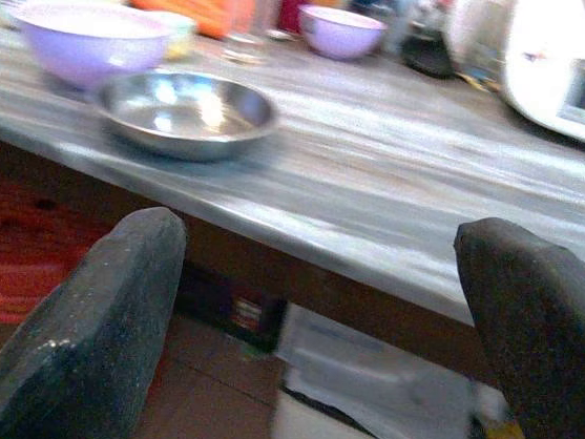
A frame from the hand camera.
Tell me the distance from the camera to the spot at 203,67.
53cm
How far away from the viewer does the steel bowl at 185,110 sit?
38cm
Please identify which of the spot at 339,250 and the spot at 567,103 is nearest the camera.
the spot at 339,250
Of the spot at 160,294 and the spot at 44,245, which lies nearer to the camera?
the spot at 160,294
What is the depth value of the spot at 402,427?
69cm
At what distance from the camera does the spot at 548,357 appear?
7cm
